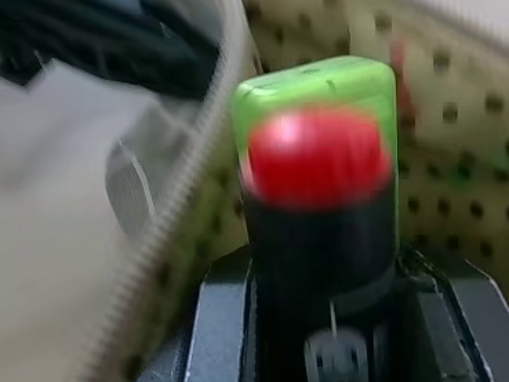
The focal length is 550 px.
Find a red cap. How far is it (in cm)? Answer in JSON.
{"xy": [313, 157], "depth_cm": 6.4}
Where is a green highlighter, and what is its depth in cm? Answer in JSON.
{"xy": [356, 82], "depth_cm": 7.5}
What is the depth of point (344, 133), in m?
0.07
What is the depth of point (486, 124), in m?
0.10
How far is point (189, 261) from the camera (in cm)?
8.3
